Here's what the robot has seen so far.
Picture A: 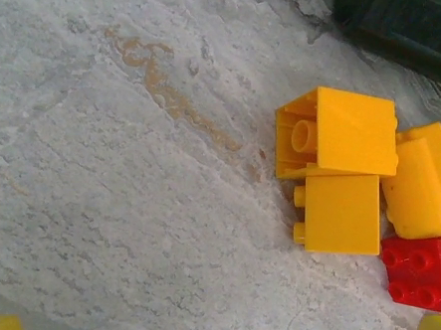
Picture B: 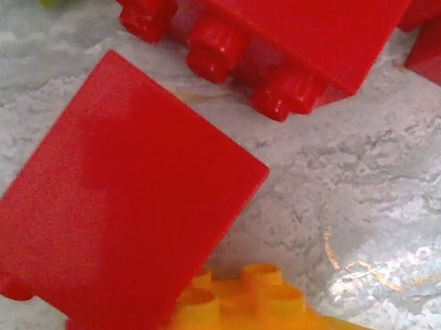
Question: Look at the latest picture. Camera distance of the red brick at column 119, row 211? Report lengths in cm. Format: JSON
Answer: {"estimate_cm": 6.1}

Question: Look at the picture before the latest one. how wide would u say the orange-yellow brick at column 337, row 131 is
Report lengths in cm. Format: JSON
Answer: {"estimate_cm": 3.3}

